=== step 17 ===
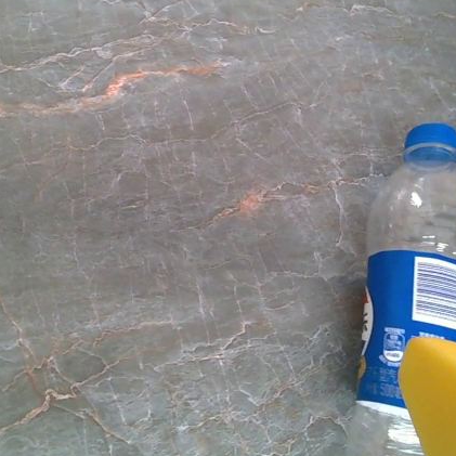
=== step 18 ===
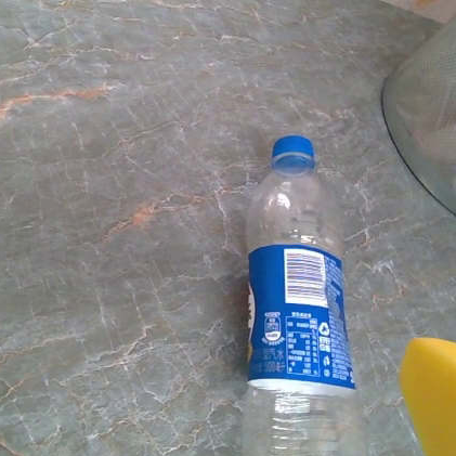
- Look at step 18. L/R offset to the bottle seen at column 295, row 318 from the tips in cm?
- 5.8 cm right.
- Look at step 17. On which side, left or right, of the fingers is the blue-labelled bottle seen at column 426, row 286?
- Right.
